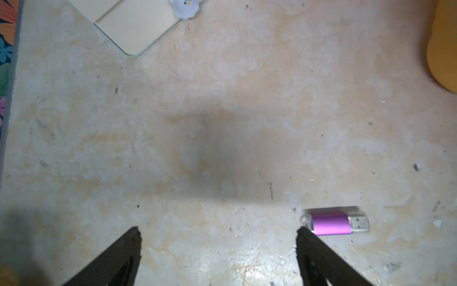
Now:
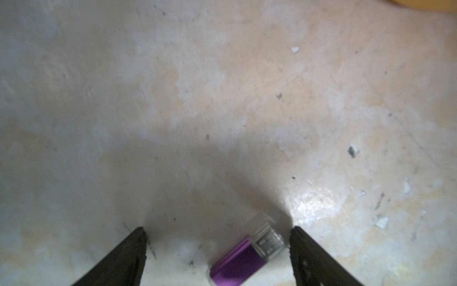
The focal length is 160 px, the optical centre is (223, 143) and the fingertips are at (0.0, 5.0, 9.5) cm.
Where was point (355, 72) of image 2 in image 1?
[420, 121]
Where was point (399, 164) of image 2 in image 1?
[451, 184]
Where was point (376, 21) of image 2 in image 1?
[436, 97]
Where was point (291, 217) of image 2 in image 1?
[368, 199]
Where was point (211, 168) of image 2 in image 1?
[321, 153]
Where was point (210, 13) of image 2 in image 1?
[337, 75]
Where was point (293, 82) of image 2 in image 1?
[379, 118]
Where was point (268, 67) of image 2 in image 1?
[365, 107]
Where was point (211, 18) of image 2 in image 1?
[336, 77]
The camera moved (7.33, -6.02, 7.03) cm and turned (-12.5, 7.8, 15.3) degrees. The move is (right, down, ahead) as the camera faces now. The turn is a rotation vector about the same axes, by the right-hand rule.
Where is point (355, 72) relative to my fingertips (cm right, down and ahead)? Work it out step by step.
Match in image 1: (420, 121)
Lens distortion: small, but non-square pixels can throw off triangulation
Depth ≈ 8.3 cm
Right of the camera ≈ 6.8 cm
Down from the camera ≈ -3.4 cm
Offset = (right, down, depth) - fingertips = (6.8, -3.4, 8.3) - (0.0, 5.0, 9.5) = (6.8, -8.4, -1.2) cm
Between the fingers? no
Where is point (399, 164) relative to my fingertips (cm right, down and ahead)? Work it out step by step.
Match in image 1: (451, 184)
Lens distortion: small
Without the rotation = (451, 184) rotated by (12.5, -7.8, -15.3) degrees = (395, 96)
Parallax in y = 96 - 164 = -68 px
Pixels from centre = 96 - 143 = -47 px
Depth = (focal length × move down - pixels from centre × move ahead) / parallax = (160 × (-6.02) - (-47) × 7.03) / (-68) = (-963.2 - (-330.41)) / (-68) = -632.79 / (-68) = 9.3 cm
Right of the camera = (x - centre x) × depth / focal length = (399 - 223) × 9.3 / 160 = 10.2 cm
Down from the camera = (y - centre y) × depth / focal length = (164 - 143) × 9.3 / 160 = 1.2 cm
Offset = (right, down, depth) - fingertips = (10.2, 1.2, 9.3) - (0.0, 5.0, 9.5) = (10.2, -3.8, -0.2) cm
Between the fingers? no
